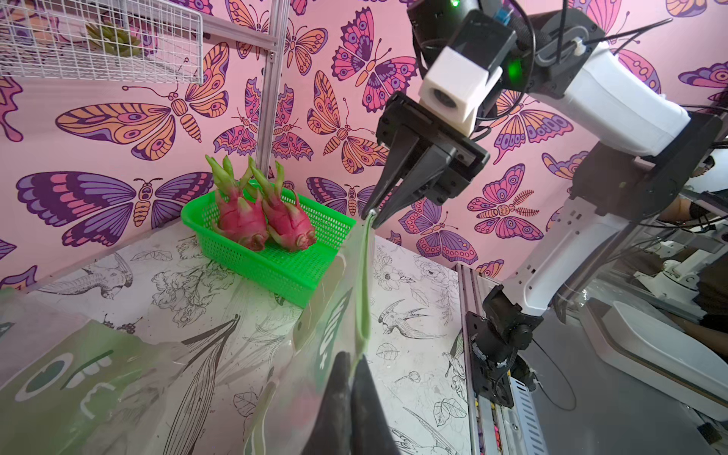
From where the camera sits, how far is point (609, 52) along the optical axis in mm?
259

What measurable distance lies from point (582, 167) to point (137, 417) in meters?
0.696

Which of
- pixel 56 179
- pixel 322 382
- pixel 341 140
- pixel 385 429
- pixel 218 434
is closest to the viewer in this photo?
pixel 385 429

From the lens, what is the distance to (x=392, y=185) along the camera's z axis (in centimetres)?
22.7

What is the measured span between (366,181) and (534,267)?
1.625 feet

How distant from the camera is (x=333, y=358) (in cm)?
11.1

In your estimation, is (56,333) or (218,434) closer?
(218,434)

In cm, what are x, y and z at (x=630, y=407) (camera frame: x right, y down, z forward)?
(58.8, 36.5, 53.8)

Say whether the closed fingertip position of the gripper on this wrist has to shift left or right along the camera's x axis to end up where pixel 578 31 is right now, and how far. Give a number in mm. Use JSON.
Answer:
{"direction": "right", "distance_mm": 205}

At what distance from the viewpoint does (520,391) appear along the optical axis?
1.619 feet

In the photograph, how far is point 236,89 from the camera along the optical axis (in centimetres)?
68.1

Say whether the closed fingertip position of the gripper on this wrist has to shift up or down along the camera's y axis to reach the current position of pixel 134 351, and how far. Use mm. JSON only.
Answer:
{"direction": "down", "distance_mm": 92}

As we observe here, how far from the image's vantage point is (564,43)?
0.230 meters

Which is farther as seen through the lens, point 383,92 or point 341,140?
point 341,140

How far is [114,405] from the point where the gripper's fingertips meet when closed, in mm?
296

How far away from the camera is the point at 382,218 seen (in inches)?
8.53

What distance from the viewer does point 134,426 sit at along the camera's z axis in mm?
301

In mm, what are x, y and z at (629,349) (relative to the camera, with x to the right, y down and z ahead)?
(655, 280, 602)

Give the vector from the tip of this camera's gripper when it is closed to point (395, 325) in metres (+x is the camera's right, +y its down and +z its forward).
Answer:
(0.091, 0.153, 0.444)

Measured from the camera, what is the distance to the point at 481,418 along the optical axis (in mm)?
430

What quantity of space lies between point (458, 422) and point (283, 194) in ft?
1.889

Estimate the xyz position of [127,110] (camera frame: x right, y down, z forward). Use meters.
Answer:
(-0.408, -0.191, 0.463)

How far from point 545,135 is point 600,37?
0.445 m

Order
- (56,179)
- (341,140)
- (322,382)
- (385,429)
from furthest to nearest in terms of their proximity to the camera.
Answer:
(341,140) → (56,179) → (322,382) → (385,429)

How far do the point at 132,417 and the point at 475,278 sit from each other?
0.789 metres

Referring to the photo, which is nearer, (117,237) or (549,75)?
(549,75)

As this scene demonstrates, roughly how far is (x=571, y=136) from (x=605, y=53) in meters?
0.434
